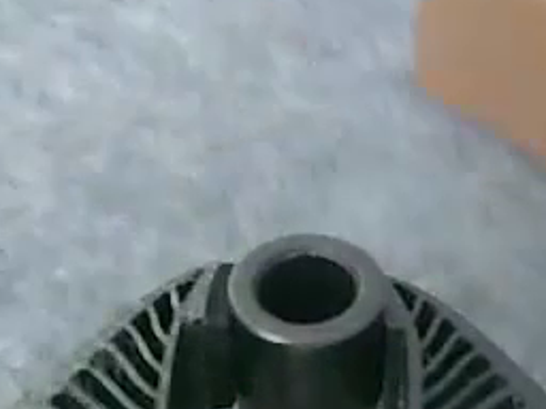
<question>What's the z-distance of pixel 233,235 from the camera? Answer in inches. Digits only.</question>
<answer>11.9</answer>
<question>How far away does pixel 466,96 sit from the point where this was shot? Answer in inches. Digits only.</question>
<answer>12.9</answer>
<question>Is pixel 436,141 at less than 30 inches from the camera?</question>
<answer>yes</answer>
